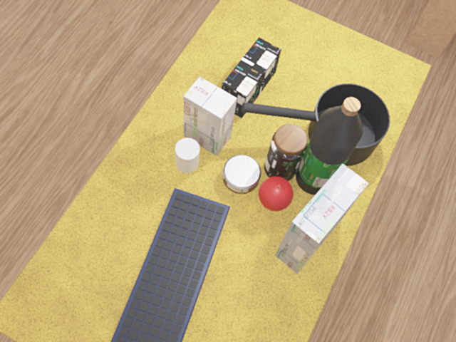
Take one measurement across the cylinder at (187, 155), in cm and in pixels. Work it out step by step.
Physical size: about 5.1 cm
Edges: (175, 155), (199, 155)
Size in the image = 199 - 175 = 24 px
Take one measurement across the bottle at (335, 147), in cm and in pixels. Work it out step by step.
Physical size: about 8.4 cm
Edges: (311, 135), (350, 155)
Size in the image = sqrt((350 - 311)^2 + (155 - 135)^2) = 44 px
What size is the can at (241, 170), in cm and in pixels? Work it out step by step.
Physical size: about 8.8 cm
Edges: (241, 154), (241, 193)
Size in the image = 193 - 154 = 39 px
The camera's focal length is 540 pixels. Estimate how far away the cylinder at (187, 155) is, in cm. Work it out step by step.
Depth = focal length * physical size / size in the image = 540 * 5.1 / 24 = 114.8 cm
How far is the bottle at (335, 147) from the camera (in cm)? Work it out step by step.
Depth = focal length * physical size / size in the image = 540 * 8.4 / 44 = 103.1 cm
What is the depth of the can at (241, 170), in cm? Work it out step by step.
Depth = focal length * physical size / size in the image = 540 * 8.8 / 39 = 121.8 cm
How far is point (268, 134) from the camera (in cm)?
128.2
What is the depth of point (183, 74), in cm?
133.9
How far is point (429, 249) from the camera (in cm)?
205.4
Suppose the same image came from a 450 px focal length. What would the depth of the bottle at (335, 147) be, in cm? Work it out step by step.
Depth = focal length * physical size / size in the image = 450 * 8.4 / 44 = 85.9 cm
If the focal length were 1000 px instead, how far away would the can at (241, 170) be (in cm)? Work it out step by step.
Depth = focal length * physical size / size in the image = 1000 * 8.8 / 39 = 225.6 cm
